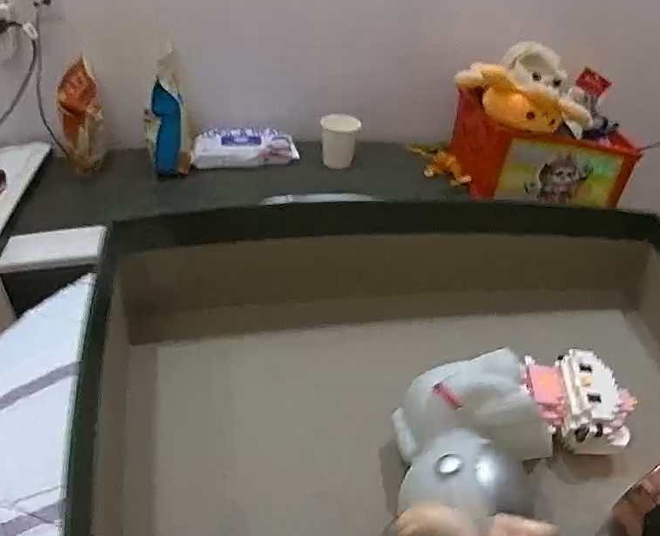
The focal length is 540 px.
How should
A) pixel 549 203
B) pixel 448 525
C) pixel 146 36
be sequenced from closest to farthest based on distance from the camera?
1. pixel 448 525
2. pixel 549 203
3. pixel 146 36

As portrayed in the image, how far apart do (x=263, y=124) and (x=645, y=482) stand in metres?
1.048

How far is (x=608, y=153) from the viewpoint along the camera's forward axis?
3.046 feet

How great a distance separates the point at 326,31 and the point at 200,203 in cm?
42.2

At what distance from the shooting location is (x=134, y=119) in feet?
3.419

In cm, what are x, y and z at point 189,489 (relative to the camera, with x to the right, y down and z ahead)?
(-5.2, 7.9, 18.0)

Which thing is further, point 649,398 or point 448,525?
point 649,398

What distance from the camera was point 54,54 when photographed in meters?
0.911

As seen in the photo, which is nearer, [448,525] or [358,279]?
[448,525]

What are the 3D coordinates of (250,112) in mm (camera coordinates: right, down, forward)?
(-161, -326, 1079)

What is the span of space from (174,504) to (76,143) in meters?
0.925

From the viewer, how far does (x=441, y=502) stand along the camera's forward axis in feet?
0.459

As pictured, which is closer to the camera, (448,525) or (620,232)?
(448,525)

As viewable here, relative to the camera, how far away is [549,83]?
2.774ft

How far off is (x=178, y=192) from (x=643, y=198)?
1189 millimetres

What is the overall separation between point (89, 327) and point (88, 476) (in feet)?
0.167

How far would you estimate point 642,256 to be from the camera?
0.272 m

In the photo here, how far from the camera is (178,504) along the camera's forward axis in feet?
0.574

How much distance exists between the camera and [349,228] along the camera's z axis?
24.0 cm

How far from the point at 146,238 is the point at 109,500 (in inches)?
4.32

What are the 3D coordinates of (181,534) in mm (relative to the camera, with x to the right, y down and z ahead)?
(-53, 90, 166)

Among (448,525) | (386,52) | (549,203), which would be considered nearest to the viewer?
(448,525)

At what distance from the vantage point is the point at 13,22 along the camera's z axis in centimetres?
83.9
